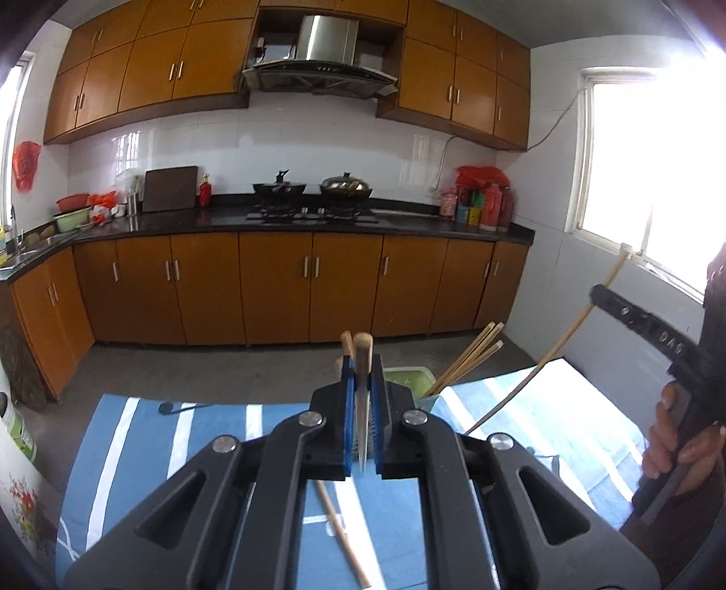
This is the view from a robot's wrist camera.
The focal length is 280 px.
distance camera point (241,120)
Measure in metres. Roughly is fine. Around 1.47m.
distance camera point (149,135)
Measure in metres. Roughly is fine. Around 1.28m.
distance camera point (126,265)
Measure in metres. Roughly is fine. Around 1.13m.
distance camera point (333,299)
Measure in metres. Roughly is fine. Around 1.57m.
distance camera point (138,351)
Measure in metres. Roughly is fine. Around 1.33m.
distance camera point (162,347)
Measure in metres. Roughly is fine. Around 1.43m.
